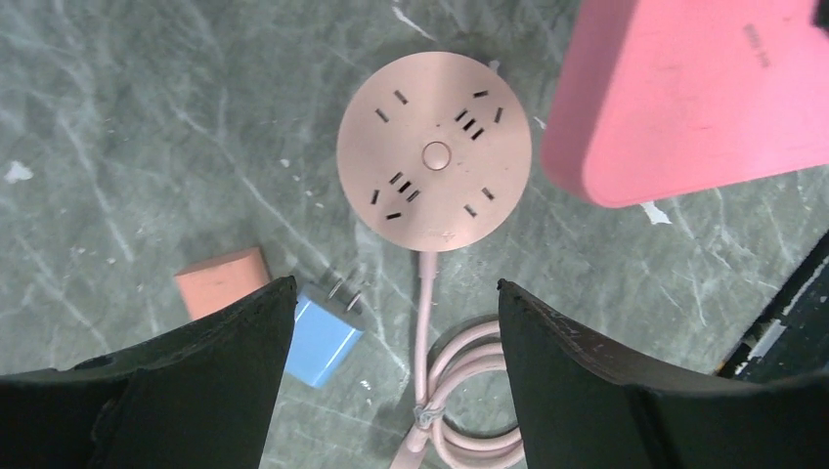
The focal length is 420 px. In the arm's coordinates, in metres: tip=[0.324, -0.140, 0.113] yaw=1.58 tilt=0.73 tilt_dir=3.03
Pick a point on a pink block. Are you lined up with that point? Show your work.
Pink block: pixel (689, 112)
Where the gripper would land, going straight down: (384, 237)
Error right in the image ~ 0.085 m
Error up in the image ~ 0.059 m
Image right, in the arm's axes = (cos(yaw), sin(yaw)) = (cos(1.58), sin(1.58)) = (-0.009, 1.000)
Image up, in the arm's axes = (-sin(yaw), cos(yaw)) = (-1.000, -0.009)
Move = error right * image right + error up * image up = 0.085 * (-0.009, 1.000) + 0.059 * (-1.000, -0.009) = (-0.060, 0.084) m
Goal = tip + move = (0.324, -0.140) + (-0.060, 0.084) = (0.264, -0.056) m
Length of the move = sqrt((-0.060)**2 + 0.084**2) = 0.103 m
Lined up (within 0.02 m)? 0.103 >= 0.02, so no
